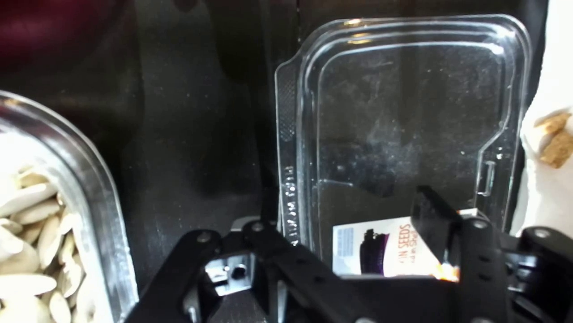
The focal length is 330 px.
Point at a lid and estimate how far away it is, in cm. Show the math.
Position in the image: (400, 89)
Edge pixels: (401, 18), (407, 215)
Size in the image = sqrt((407 - 401)^2 + (215 - 18)^2) = 197 px
Physical size ≈ 10.6 cm
Distance = focal length * physical size / size in the image = 330 * 10.6 / 197 = 17.8 cm
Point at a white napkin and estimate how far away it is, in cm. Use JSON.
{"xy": [546, 189], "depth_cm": 20.6}
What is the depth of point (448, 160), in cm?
18.6
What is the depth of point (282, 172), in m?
0.17
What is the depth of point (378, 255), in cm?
19.5
